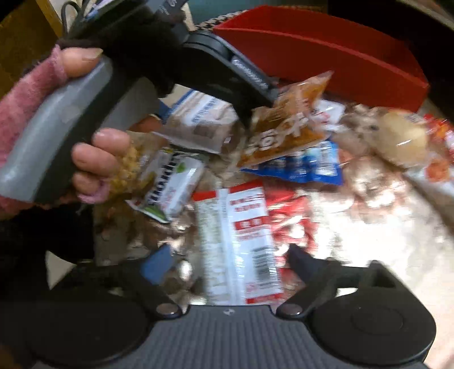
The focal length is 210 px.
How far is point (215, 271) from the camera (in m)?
0.157
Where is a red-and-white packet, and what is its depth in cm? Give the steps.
Location: (237, 245)
Edges: (202, 253), (273, 240)
Apparent size = √((273 - 202)² + (253 - 240)²) = 72 px
True size ≈ 5.7 cm
Distance from the camera = focal length × true size / apparent size = 210 × 5.7 / 72 = 16.6 cm
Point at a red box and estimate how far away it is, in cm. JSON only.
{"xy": [295, 45], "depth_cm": 18.2}
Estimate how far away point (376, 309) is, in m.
0.046
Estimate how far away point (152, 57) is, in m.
0.094
